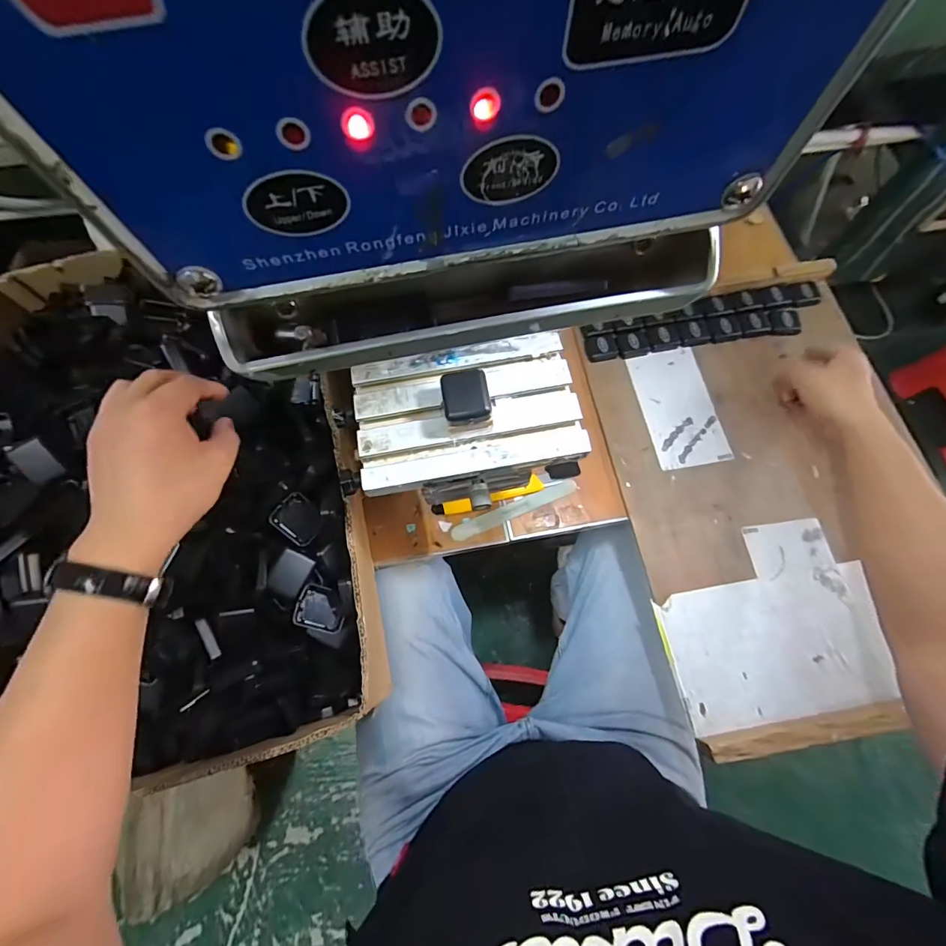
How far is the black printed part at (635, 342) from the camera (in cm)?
64.1
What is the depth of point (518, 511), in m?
0.564
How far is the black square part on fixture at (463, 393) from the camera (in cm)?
35.1
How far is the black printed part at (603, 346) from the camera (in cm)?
64.1
